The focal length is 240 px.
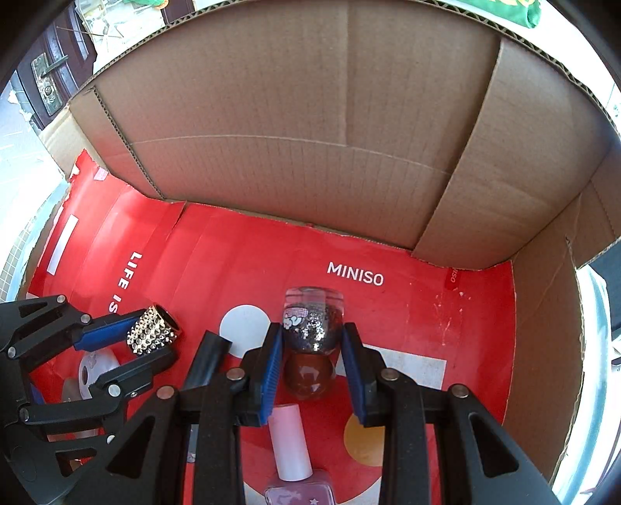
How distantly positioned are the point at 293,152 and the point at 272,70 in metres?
0.044

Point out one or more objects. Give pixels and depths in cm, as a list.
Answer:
- studded cylinder (153, 330): 10.9 cm
- pink polish bottle (294, 466): 8.5 cm

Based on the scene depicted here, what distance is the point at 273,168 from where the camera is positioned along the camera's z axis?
0.119m

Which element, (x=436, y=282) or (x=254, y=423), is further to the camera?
(x=436, y=282)

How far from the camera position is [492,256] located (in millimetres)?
116

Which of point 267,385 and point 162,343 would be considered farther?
point 162,343

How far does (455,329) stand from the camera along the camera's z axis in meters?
0.123

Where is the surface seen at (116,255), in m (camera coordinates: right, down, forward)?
(-0.173, -0.013, 0.158)

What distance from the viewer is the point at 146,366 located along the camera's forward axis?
0.097 meters

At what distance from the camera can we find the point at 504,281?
0.112 meters

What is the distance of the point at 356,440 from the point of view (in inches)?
3.62

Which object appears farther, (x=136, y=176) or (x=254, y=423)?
(x=136, y=176)

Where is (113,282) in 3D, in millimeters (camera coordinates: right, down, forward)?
(-167, 11, 149)

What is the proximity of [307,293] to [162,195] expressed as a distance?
16.4 centimetres

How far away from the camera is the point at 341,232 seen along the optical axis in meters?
0.152

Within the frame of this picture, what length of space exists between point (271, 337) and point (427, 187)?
9.9cm

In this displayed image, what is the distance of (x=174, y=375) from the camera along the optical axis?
11.9cm

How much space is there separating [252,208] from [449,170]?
0.414 ft
